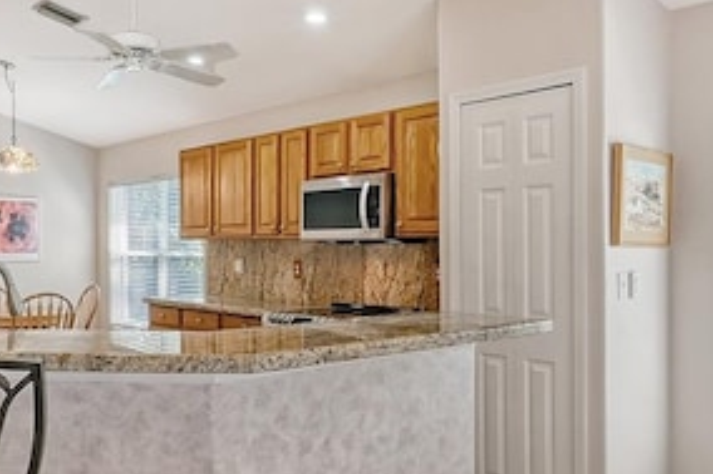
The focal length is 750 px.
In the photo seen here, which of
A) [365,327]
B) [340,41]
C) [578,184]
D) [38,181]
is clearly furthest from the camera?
[38,181]

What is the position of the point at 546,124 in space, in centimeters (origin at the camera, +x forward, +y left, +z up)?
(339, -78, 49)

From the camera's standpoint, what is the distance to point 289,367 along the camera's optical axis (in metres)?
1.72

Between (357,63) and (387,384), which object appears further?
(357,63)

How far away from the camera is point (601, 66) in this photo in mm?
3218

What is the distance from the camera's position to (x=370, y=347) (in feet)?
5.78

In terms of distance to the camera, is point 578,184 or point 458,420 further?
point 578,184

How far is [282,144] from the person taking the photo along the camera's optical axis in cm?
503

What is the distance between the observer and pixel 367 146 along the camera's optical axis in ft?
14.6

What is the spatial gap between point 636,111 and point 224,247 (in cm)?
352

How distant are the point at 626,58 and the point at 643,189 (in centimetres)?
56

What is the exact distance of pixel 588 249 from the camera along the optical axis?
128 inches

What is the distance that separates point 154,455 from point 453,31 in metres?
2.66

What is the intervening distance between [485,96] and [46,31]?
2845mm

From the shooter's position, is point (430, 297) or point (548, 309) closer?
point (548, 309)

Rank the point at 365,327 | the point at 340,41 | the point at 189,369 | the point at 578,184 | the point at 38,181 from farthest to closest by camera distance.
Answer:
the point at 38,181, the point at 340,41, the point at 578,184, the point at 365,327, the point at 189,369

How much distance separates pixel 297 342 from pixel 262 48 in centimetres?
317

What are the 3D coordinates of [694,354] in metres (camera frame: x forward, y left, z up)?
(3.68, -1.49, -0.54)

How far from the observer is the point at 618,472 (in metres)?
3.35

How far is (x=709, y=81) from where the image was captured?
3.64 meters

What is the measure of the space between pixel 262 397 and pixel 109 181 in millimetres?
5959

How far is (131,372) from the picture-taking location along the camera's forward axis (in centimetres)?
161

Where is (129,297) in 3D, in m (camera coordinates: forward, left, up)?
(7.14, 2.28, -0.60)
